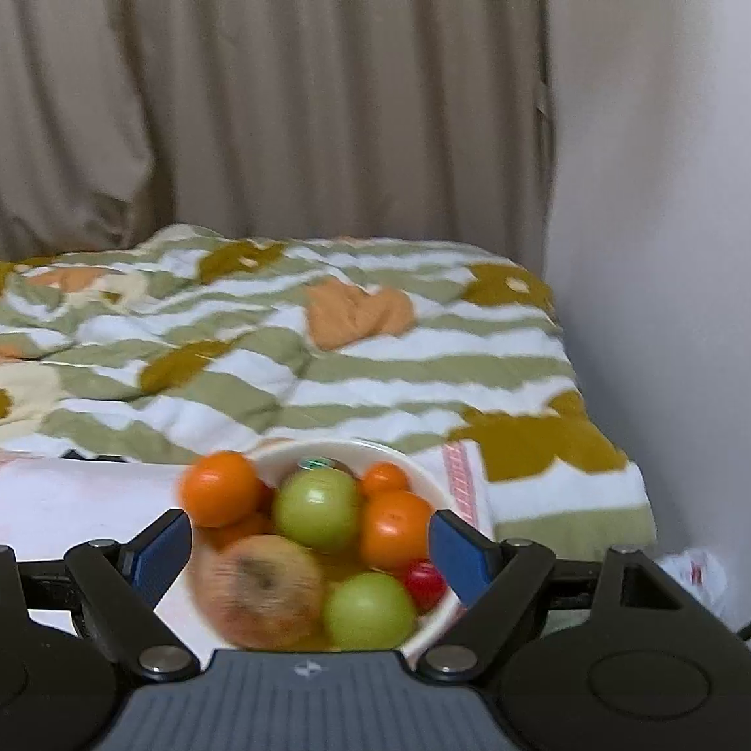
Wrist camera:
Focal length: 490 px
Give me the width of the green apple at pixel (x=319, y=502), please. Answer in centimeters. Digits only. 5.6
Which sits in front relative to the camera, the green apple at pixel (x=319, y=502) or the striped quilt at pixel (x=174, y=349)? green apple
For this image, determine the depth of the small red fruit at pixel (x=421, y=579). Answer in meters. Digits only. 0.282
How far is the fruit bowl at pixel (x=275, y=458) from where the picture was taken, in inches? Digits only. 15.2
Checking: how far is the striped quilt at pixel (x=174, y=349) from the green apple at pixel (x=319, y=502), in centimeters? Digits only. 67.1
